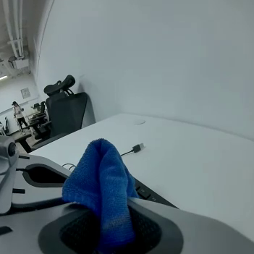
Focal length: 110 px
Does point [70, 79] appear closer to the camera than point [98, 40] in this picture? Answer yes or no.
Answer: No.
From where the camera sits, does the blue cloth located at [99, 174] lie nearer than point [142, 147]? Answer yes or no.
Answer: Yes.
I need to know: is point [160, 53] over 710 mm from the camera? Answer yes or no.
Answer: No.
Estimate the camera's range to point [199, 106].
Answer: Approximately 317 mm.
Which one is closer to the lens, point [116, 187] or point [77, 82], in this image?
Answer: Point [116, 187].
